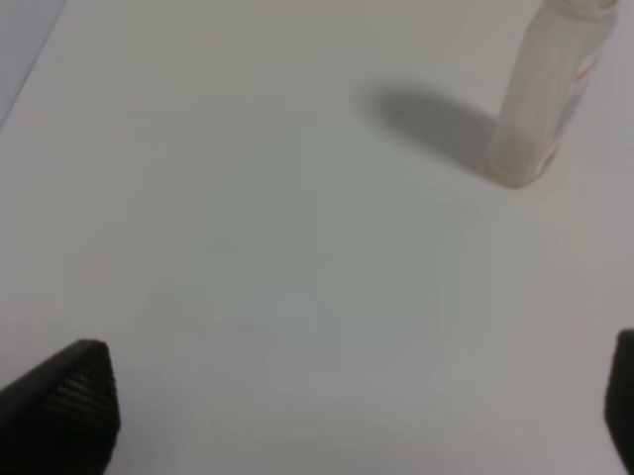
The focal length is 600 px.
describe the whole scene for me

A mostly bare, pale grey-white surface fills the view, with a whitish cylindrical container standing near the top right and casting a soft shadow to its left. The container has some red and dark markings on its side, and its top is cut off by the frame. Dark, rounded gripper tips show at the lower left and right edges, and the image is a bit blurry.

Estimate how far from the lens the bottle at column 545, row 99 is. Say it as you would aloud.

three hundred ninety-six millimetres

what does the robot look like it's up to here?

It may be moving in to pick up the pale bottle-like container, though nothing is being gripped yet.

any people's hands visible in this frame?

No, none visible.

